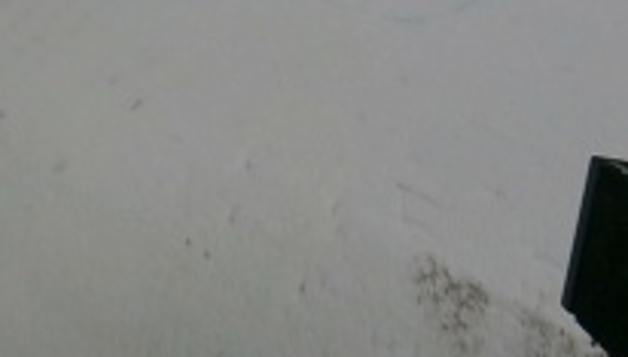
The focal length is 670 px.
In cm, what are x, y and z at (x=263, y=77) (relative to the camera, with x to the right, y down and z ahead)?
(-1.7, -3.3, 21.6)

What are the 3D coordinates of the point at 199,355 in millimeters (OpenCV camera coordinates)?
(-28, 42, 158)

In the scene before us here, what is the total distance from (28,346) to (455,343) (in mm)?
103

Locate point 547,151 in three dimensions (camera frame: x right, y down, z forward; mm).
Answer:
(65, -8, 205)

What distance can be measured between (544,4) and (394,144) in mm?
86

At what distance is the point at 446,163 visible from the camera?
0.655 ft

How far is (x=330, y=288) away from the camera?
0.172 m

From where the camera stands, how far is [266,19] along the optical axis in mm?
233

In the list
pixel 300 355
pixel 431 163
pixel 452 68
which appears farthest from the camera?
pixel 452 68

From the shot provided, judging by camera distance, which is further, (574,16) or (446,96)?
(574,16)

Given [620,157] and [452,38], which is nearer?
[620,157]

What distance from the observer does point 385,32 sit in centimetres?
23.3

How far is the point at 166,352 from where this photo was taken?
0.158m

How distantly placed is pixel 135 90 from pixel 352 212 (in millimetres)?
80

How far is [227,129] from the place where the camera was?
0.661 feet

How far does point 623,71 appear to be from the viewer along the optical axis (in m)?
0.228

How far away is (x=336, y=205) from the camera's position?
188 mm

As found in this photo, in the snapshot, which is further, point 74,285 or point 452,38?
point 452,38

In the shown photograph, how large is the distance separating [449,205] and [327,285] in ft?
0.139

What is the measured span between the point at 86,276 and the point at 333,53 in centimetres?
11.0

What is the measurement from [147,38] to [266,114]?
2.14 inches

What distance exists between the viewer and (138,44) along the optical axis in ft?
0.726

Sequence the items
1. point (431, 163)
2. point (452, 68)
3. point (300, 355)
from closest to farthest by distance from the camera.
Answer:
1. point (300, 355)
2. point (431, 163)
3. point (452, 68)
